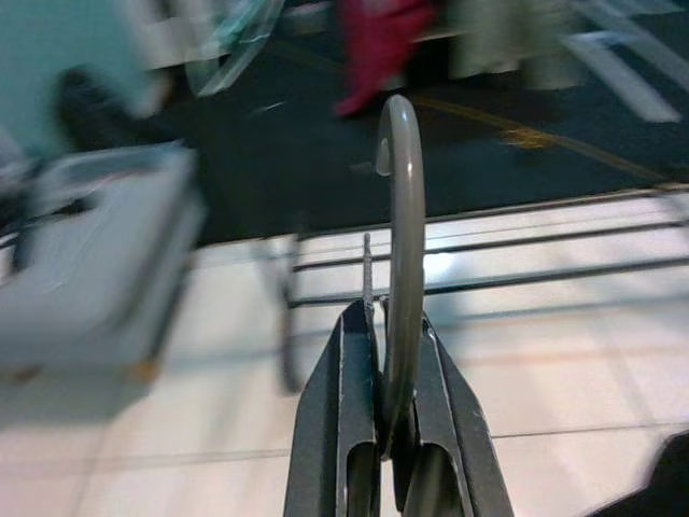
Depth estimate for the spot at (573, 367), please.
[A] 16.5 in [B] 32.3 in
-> [B] 32.3 in
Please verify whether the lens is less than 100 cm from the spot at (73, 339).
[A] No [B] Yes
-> [B] Yes
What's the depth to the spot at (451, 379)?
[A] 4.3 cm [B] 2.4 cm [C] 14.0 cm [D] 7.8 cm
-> [D] 7.8 cm
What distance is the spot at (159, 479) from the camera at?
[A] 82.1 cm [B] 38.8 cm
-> [A] 82.1 cm
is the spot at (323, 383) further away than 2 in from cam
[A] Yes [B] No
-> [A] Yes
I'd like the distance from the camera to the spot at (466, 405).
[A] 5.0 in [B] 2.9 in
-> [B] 2.9 in
